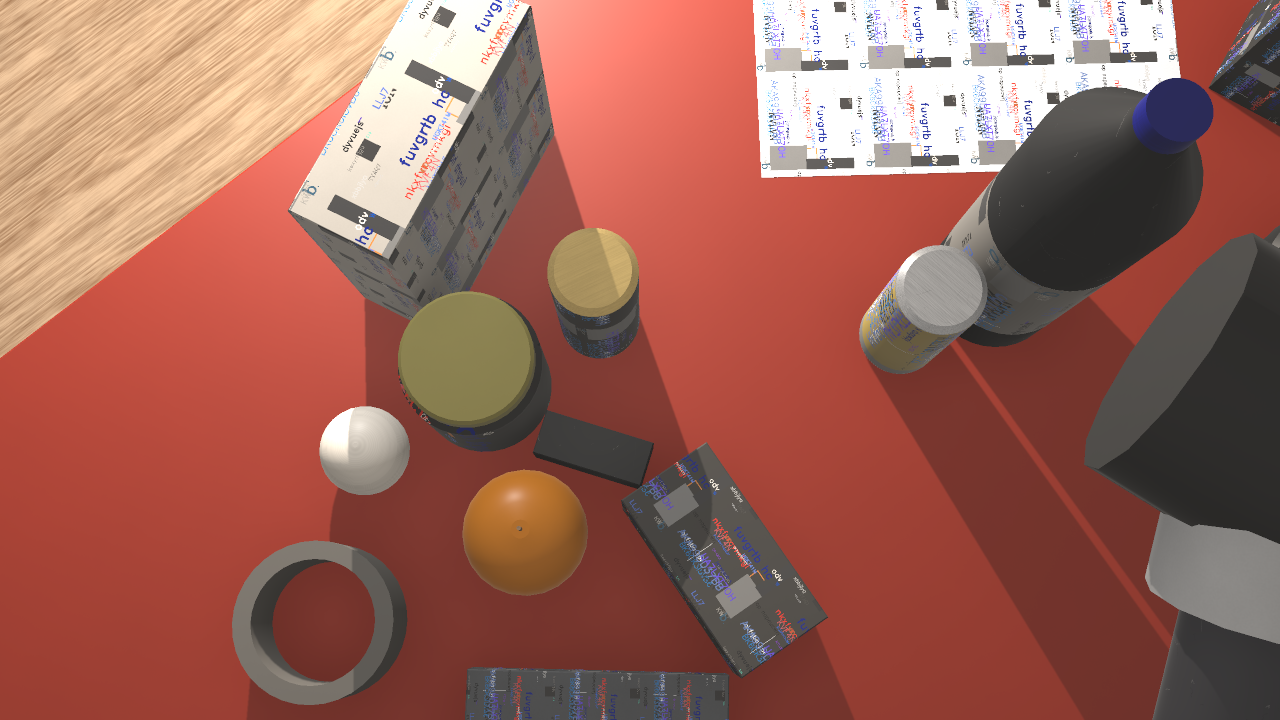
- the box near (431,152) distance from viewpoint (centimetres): 69.0
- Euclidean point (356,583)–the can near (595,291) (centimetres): 26.4
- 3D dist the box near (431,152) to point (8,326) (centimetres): 107.5
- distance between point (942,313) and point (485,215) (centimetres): 29.2
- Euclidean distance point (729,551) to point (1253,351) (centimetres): 38.2
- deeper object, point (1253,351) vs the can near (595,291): can near (595,291)
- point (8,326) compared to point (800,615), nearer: point (800,615)
